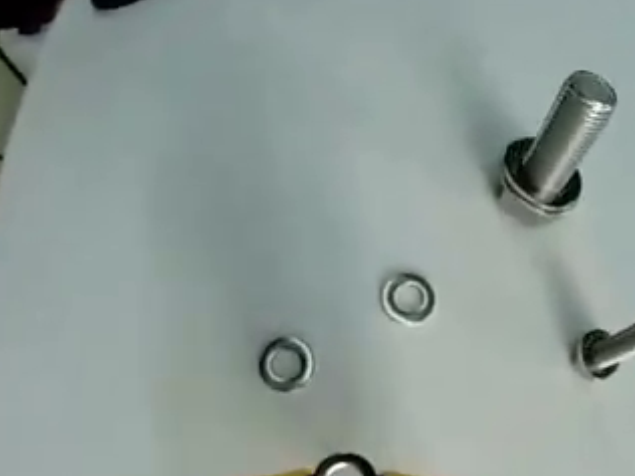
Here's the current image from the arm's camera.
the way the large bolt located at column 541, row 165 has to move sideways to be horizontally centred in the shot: left.
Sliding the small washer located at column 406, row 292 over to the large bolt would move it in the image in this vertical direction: up.
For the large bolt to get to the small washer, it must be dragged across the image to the left.
